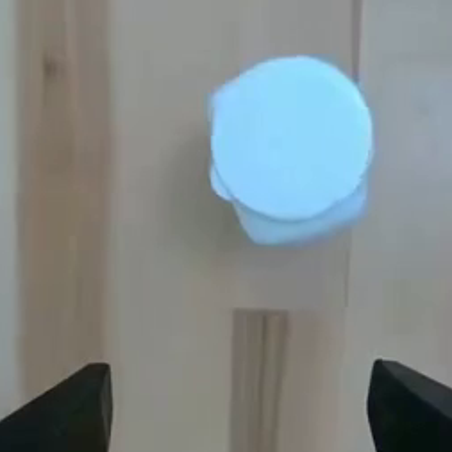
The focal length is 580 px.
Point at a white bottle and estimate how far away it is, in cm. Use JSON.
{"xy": [292, 117], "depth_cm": 13.8}
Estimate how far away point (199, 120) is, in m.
0.224
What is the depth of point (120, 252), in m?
0.235
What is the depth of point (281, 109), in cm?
13.9
